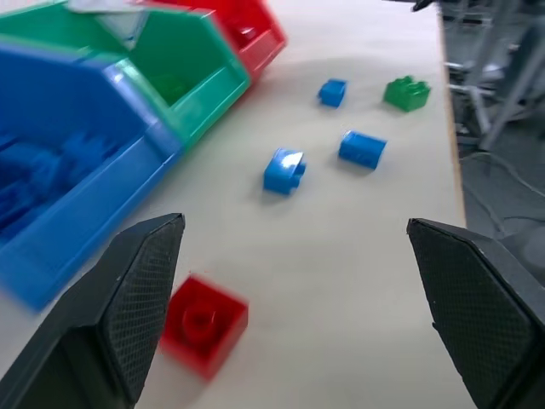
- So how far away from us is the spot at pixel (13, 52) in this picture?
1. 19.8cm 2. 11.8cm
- 1. 19.8cm
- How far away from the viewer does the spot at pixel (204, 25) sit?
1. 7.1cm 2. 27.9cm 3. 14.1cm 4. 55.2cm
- 2. 27.9cm
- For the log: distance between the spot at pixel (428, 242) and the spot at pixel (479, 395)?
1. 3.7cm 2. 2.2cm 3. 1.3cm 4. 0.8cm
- 1. 3.7cm
